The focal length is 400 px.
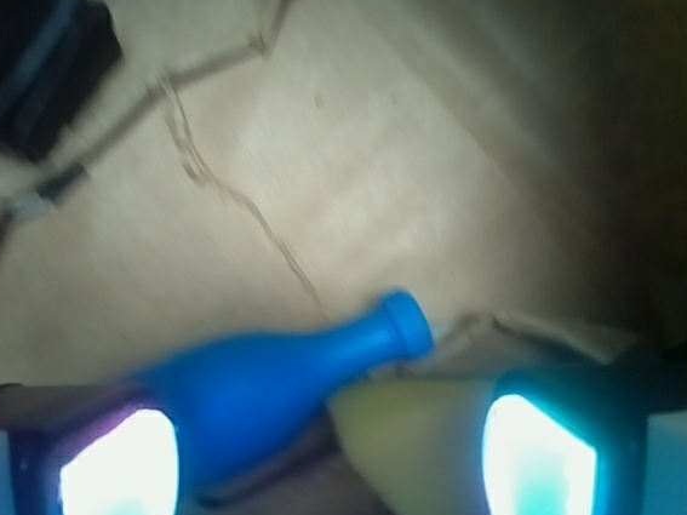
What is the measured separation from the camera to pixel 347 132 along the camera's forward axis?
4.58 inches

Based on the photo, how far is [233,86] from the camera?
0.11 meters

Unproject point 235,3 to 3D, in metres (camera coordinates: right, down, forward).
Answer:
(-0.032, -0.077, 0.116)

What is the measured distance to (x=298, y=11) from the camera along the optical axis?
0.12 metres

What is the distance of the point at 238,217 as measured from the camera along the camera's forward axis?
0.364 feet

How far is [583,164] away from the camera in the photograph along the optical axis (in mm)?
114

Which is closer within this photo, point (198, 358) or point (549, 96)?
point (198, 358)

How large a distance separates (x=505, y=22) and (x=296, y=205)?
0.08 m

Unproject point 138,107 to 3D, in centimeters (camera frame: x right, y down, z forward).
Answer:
(-5.8, -4.3, 10.8)

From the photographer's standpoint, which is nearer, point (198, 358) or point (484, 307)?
point (198, 358)

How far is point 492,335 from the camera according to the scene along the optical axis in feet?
0.36

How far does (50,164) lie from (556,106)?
14.3 centimetres

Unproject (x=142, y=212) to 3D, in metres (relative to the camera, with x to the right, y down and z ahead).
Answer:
(-0.056, -0.013, 0.107)

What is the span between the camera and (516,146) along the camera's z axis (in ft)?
0.39

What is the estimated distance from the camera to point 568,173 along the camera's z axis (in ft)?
0.38

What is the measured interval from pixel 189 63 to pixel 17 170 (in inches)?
2.27

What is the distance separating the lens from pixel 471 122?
11.9 cm

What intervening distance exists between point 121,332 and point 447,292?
0.300 ft

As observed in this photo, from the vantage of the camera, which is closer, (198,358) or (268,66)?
(198,358)

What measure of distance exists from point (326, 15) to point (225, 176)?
0.06 metres

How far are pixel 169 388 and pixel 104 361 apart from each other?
0.03m
